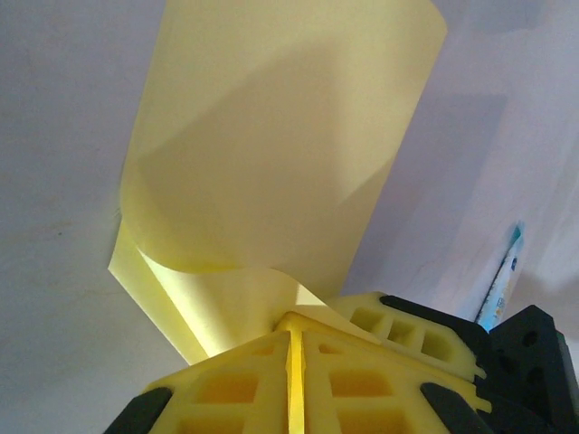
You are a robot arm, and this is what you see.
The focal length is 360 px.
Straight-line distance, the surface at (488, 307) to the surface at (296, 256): 0.347 m.
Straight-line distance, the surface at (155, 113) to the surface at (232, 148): 0.022 m.
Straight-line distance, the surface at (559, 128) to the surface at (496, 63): 0.257 m.
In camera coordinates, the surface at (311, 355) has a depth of 0.075 m.
